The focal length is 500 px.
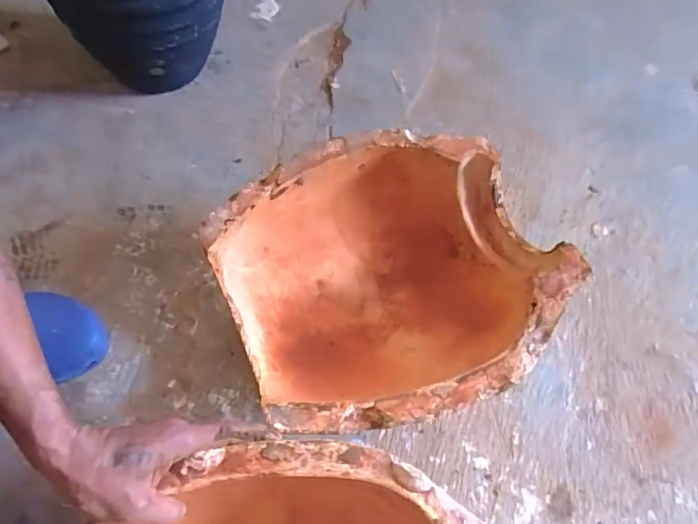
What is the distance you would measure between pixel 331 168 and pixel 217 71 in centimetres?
35.7

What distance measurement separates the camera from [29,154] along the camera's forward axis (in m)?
0.652

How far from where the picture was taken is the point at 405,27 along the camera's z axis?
2.789 ft

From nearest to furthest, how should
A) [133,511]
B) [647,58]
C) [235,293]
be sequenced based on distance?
[133,511] < [235,293] < [647,58]

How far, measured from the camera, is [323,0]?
0.890 metres

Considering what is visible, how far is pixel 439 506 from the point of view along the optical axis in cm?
39.4

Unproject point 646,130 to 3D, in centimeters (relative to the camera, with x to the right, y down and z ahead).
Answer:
(45.9, -20.4, 80.4)

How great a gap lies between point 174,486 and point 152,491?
21mm

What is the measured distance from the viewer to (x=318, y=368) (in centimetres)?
56.5

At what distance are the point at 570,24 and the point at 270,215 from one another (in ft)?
2.100

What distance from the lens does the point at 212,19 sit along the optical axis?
0.624 m

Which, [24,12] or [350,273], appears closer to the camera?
[350,273]

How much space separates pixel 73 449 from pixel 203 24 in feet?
1.688

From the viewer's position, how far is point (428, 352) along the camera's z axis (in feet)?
1.885

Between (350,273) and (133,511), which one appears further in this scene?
(350,273)

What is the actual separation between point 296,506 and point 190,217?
1.248 ft

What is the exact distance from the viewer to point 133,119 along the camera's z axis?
703mm

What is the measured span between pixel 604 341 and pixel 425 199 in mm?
291

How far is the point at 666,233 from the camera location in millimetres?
723

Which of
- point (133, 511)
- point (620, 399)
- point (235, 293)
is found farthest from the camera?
point (620, 399)

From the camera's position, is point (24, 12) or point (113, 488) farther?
point (24, 12)

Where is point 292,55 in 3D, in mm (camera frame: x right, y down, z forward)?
(-95, -343, 821)

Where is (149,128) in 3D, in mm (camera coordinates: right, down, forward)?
(-290, -193, 703)
